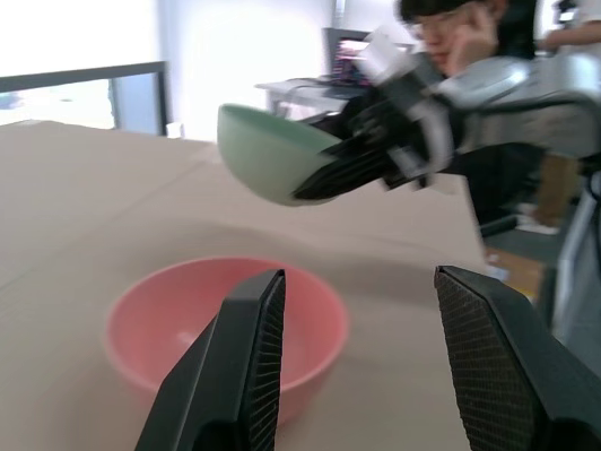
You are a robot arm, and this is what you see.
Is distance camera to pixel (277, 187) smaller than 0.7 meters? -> Yes.
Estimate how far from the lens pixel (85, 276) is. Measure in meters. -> Maybe 0.379 meters.
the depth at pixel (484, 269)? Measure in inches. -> 16.9 inches, roughly.
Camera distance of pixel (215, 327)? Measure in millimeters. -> Approximately 73 millimeters.
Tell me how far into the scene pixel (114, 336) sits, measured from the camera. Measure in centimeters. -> The camera is 25.7 centimeters from pixel (114, 336).
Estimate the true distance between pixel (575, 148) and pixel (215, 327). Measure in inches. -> 14.4 inches
